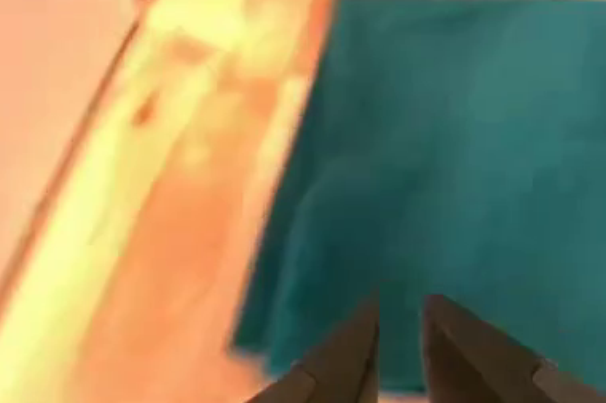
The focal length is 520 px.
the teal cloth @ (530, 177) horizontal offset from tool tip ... right 7.6 centimeters
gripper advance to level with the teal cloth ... 15.7 centimeters
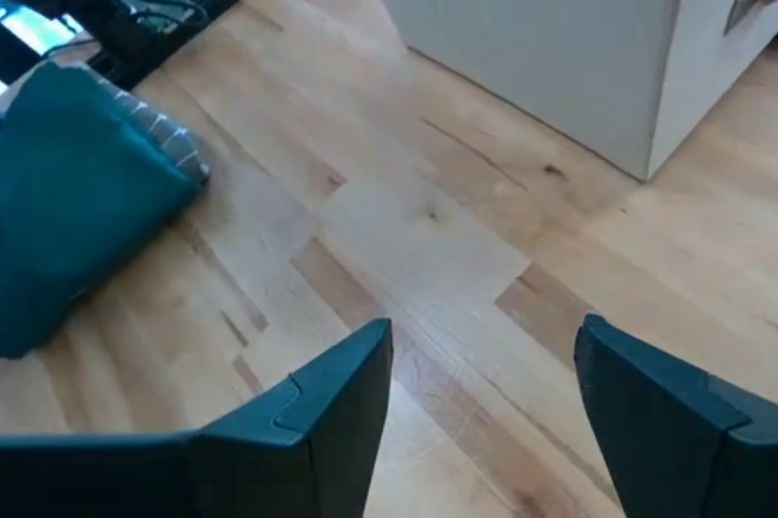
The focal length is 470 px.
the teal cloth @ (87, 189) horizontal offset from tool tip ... left 32.7 centimeters
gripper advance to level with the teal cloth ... 30.7 centimeters
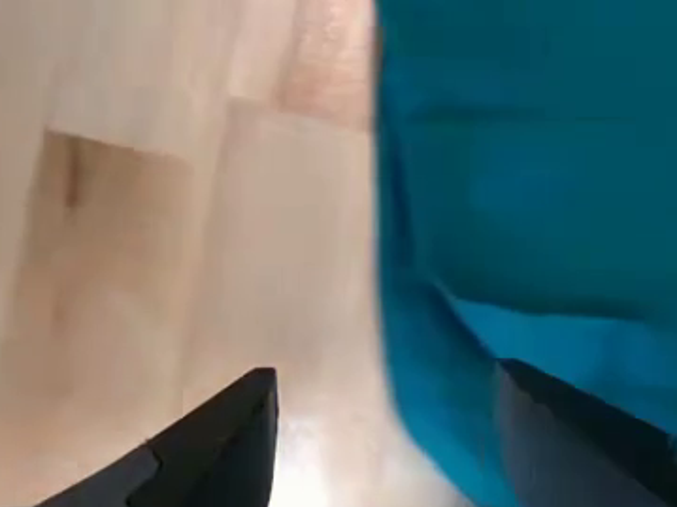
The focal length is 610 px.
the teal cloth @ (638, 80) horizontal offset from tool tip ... right 9.3 centimeters
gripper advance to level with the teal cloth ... 12.6 centimeters
